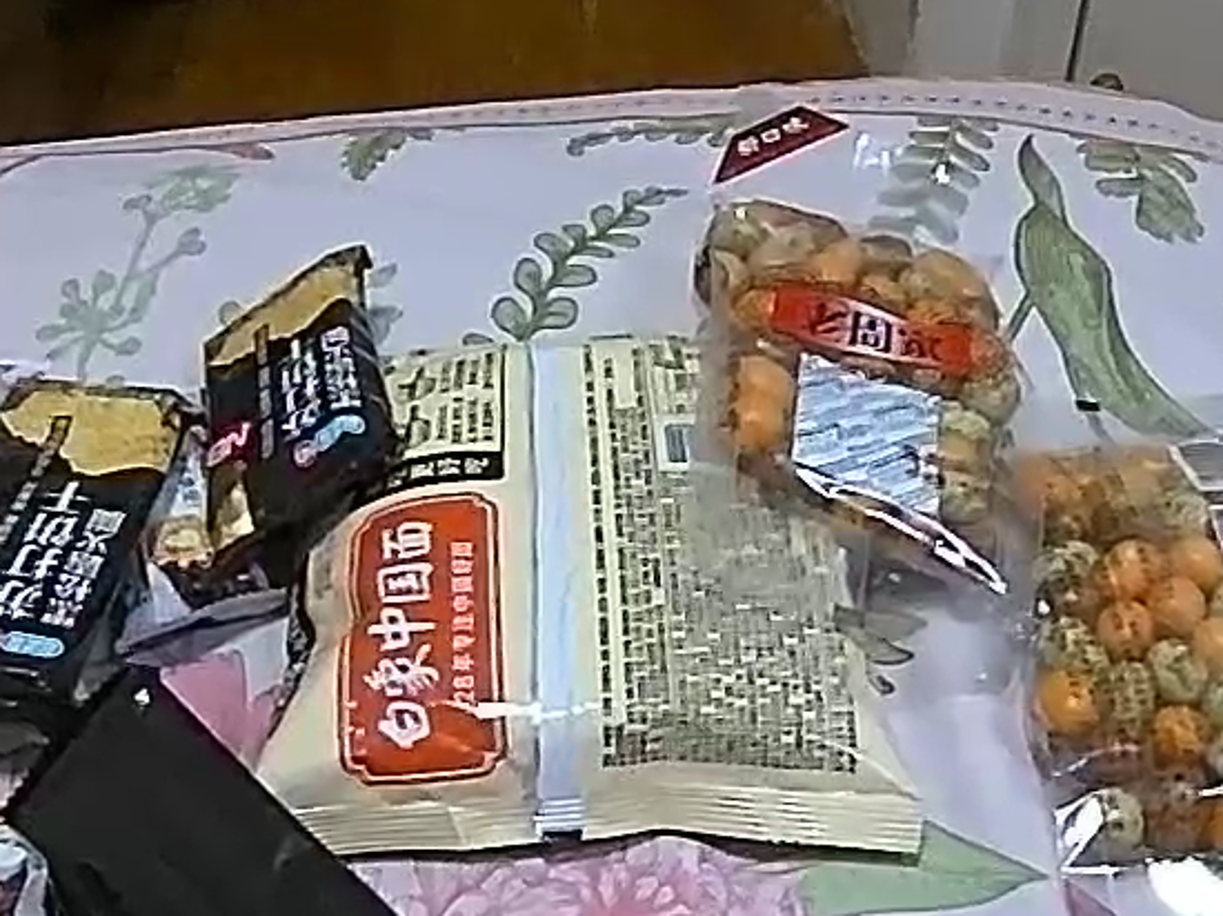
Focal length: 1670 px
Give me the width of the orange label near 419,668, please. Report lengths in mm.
35 millimetres
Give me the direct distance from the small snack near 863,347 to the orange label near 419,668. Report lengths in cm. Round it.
16 centimetres
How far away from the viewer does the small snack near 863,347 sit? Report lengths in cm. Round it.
45 centimetres
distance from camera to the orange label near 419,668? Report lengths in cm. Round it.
38 centimetres
